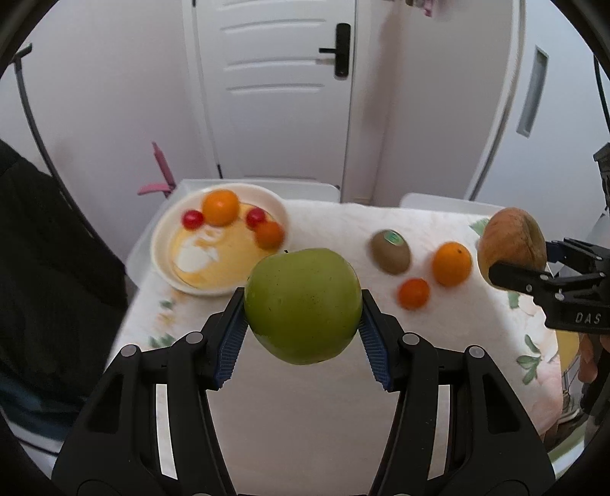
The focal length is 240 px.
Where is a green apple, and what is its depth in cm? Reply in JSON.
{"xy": [303, 305], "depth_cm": 8.5}
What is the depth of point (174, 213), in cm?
31.9
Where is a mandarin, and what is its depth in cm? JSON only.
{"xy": [220, 206], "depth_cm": 30.8}
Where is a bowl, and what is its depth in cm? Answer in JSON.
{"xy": [163, 237], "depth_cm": 29.4}
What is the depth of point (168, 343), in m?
0.214
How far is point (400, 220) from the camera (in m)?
0.348
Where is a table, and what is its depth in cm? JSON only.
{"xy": [305, 420], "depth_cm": 16.8}
